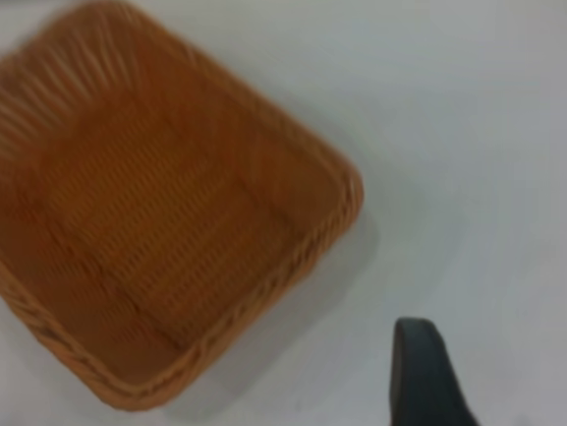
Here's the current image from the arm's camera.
Depth-wise, which is further back, pixel (565, 215) or pixel (560, 3)?
=> Pixel (560, 3).
What's the straight distance from pixel (288, 120) over to pixel (560, 3)? Round it. Say it as you would aloud.
=> Twenty-seven centimetres.
Pixel (243, 301) and pixel (367, 226): which is further from the camera?
=> Pixel (367, 226).
Is pixel (288, 120) set back farther from the camera than pixel (434, 129)?
=> No.
Distance from camera to pixel (171, 302): does it exceed 21 centimetres?
=> Yes.
Not the pixel distance, the real one: how far is pixel (565, 215) from pixel (171, 302)? Round it. Say it as you would aloud.
=> Twenty-eight centimetres.
